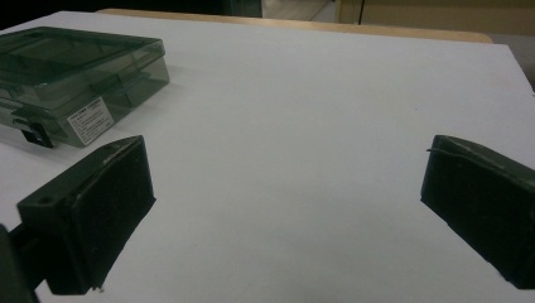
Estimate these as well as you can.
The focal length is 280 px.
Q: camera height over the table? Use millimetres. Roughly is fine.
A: 147
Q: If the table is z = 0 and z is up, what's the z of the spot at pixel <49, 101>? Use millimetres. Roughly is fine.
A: 43
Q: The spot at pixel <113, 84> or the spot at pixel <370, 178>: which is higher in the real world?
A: spot at pixel <113, 84>
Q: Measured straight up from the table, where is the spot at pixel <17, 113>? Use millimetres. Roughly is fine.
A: 36
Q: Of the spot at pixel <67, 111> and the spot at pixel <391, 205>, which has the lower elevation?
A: spot at pixel <391, 205>
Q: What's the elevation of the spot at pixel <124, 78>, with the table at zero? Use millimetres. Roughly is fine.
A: 36
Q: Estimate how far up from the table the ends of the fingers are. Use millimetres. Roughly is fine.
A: 66
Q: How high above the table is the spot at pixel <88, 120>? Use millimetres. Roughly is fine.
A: 22
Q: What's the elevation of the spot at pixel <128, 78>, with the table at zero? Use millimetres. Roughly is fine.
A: 33
